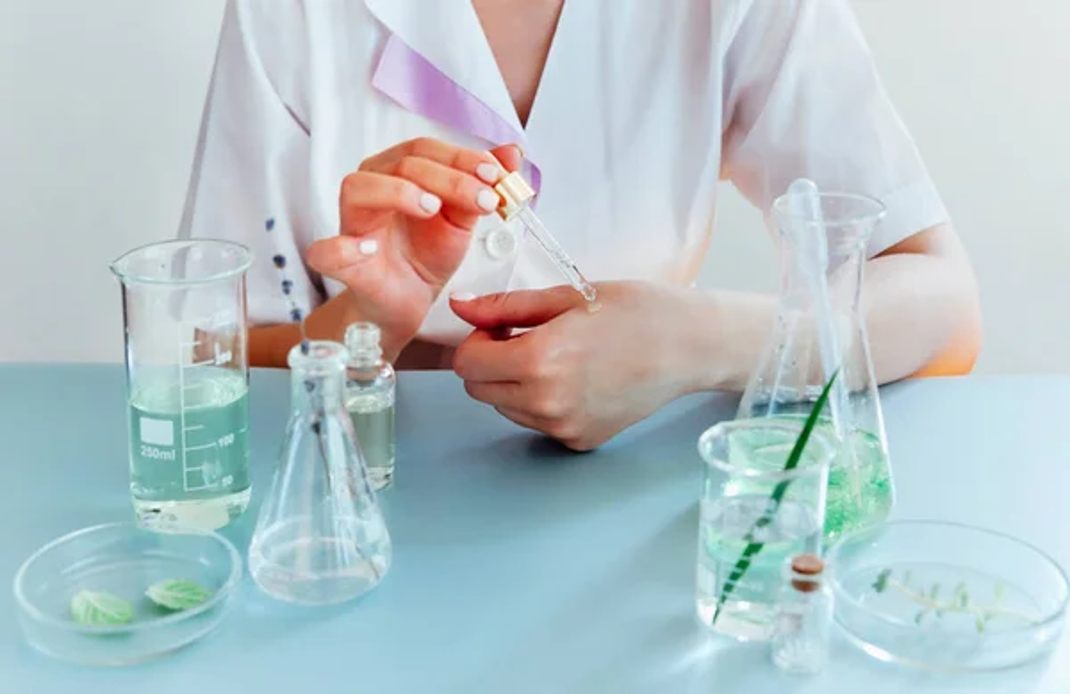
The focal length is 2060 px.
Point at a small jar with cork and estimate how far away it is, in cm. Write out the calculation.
Position in the image: (803, 618)
Edges: (798, 673), (808, 555)
Apparent size = sqrt((808 - 798)**2 + (673 - 555)**2) = 118 px
True size ~ 4.5 cm
Distance = focal length * true size / apparent size = 2060 * 4.5 / 118 = 78.6 cm
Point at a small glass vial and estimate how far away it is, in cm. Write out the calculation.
Position in the image: (371, 402)
Edges: (362, 323), (382, 487)
Apparent size = sqrt((382 - 362)**2 + (487 - 323)**2) = 165 px
True size ~ 7.2 cm
Distance = focal length * true size / apparent size = 2060 * 7.2 / 165 = 89.9 cm
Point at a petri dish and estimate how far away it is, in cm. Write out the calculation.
Position in the image: (947, 596)
Edges: (831, 580), (1065, 612)
Apparent size = sqrt((1065 - 831)**2 + (612 - 580)**2) = 236 px
True size ~ 9.5 cm
Distance = focal length * true size / apparent size = 2060 * 9.5 / 236 = 82.9 cm
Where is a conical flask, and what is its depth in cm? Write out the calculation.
Position in the image: (828, 348)
Edges: (803, 181), (849, 530)
Apparent size = sqrt((849 - 803)**2 + (530 - 181)**2) = 352 px
True size ~ 14.8 cm
Distance = focal length * true size / apparent size = 2060 * 14.8 / 352 = 86.6 cm
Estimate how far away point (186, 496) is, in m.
0.86
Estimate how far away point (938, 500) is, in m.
0.90
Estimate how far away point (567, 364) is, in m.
0.94
